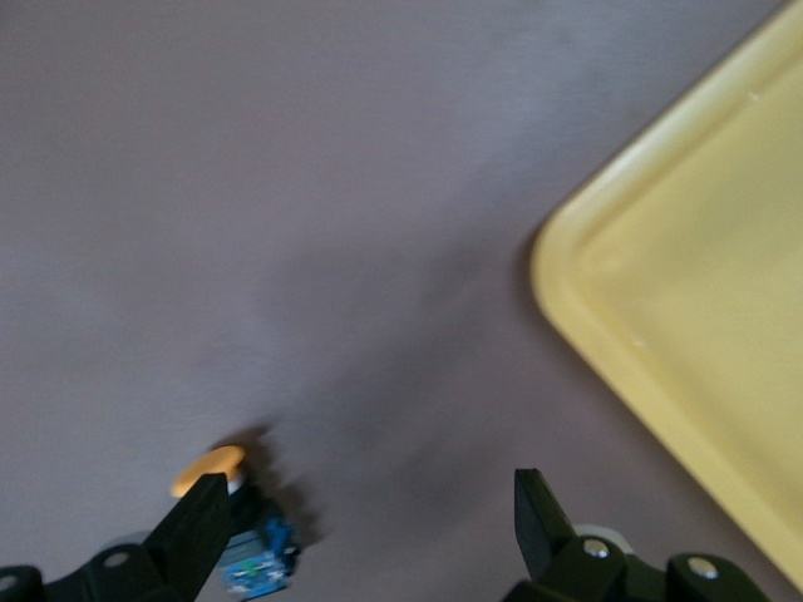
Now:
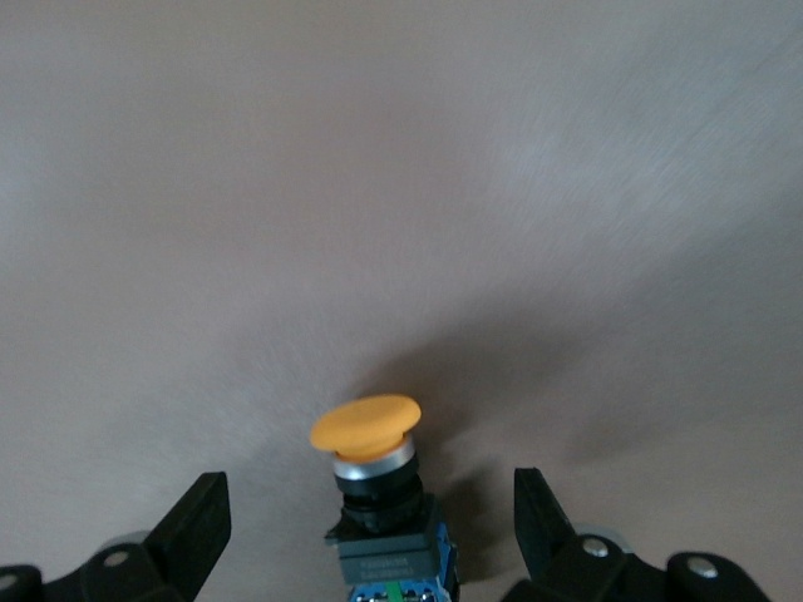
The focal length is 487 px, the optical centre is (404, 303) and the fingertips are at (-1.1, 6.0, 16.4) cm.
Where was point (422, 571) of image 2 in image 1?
[257, 551]
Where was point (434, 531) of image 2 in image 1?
[264, 525]
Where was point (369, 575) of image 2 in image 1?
[229, 560]
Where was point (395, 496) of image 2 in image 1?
[239, 506]
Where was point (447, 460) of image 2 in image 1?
[274, 476]
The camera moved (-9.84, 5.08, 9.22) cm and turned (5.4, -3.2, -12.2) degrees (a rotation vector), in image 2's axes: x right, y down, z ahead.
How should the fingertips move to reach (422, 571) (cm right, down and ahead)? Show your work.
In image 1: (257, 551)
Lens distortion: small
Without the rotation = (257, 551) rotated by (-5.4, 3.2, 12.2) degrees = (224, 570)
Disparity in x = 224 − 422 = -198 px
Pixels from centre = 224 − 404 = -180 px
Depth = (focal length × move right − pixels from centre × move ahead) ÷ disparity = (487 × (-9.84) − (-180) × 9.22) ÷ (-198) = (-4792.08 − (-1659.6)) ÷ (-198) = -3132.48 ÷ (-198) = 15.8 cm
Right of the camera = (x − centre x) × depth ÷ focal length = (422 − 404) × 15.8 ÷ 487 = 0.6 cm
Down from the camera = (y − centre y) × depth ÷ focal length = (571 − 303) × 15.8 ÷ 487 = 8.7 cm
Offset = (right, down, depth) − fingertips = (0.6, 8.7, 15.8) − (-1.1, 6.0, 16.4) = (1.7, 2.7, -0.6) cm
Between the fingers? no
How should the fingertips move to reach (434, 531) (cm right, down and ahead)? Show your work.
In image 1: (264, 525)
Lens distortion: small
Without the rotation = (264, 525) rotated by (-5.4, 3.2, 12.2) degrees = (238, 545)
Disparity in x = 238 − 434 = -196 px
Pixels from centre = 238 − 404 = -166 px
Depth = (focal length × move right − pixels from centre × move ahead) ÷ disparity = (487 × (-9.84) − (-166) × 9.22) ÷ (-196) = (-4792.08 − (-1530.52)) ÷ (-196) = -3261.56 ÷ (-196) = 16.6 cm
Right of the camera = (x − centre x) × depth ÷ focal length = (434 − 404) × 16.6 ÷ 487 = 1.0 cm
Down from the camera = (y − centre y) × depth ÷ focal length = (531 − 303) × 16.6 ÷ 487 = 7.8 cm
Offset = (right, down, depth) − fingertips = (1.0, 7.8, 16.6) − (-1.1, 6.0, 16.4) = (2.1, 1.8, 0.2) cm
Between the fingers? no
